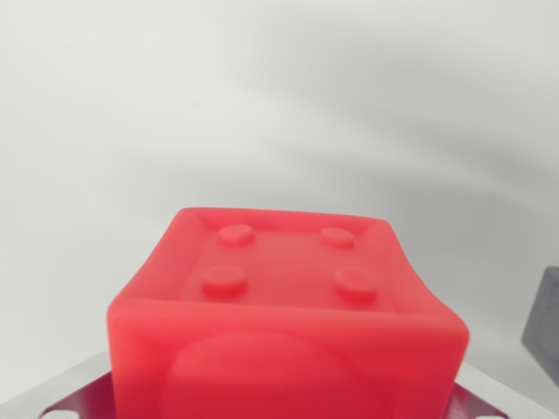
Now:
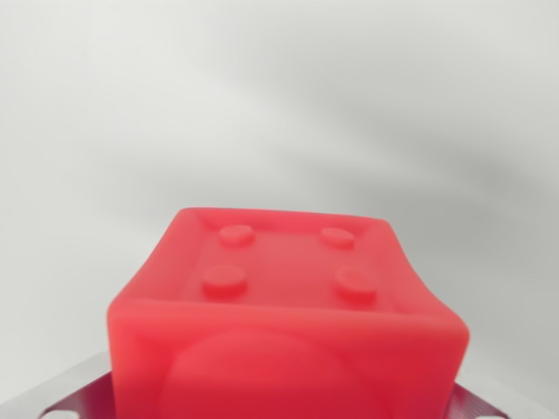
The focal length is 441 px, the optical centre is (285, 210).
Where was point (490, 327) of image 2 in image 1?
hidden
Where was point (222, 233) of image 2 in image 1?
moved
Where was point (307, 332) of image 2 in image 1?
moved
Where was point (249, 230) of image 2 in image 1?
moved
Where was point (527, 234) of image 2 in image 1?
[352, 131]
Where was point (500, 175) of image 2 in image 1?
[312, 71]
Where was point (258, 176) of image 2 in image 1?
[72, 91]
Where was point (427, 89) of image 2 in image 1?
out of view
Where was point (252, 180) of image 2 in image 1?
[67, 96]
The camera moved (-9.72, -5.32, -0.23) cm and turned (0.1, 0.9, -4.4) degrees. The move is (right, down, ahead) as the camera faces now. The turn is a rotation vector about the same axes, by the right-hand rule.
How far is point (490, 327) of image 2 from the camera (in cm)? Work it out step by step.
Match in image 1: hidden, so can't triangulate
Depth by eye ≈ 26.2 cm
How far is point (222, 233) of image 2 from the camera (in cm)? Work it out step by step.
Match in image 1: it moved, so can't triangulate
Depth by eye ≈ 9.3 cm
